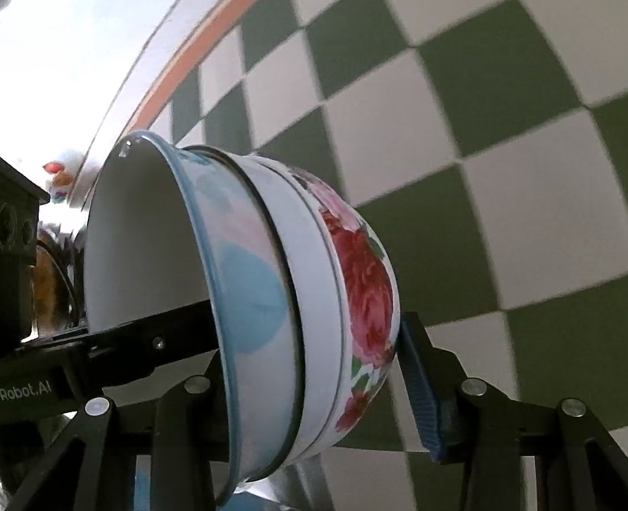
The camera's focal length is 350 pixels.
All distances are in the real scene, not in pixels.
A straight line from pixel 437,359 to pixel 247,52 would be 30 cm long.
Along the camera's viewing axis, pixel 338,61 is 21 cm out.
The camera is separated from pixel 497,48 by 14 cm.
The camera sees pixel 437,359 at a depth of 9 cm.
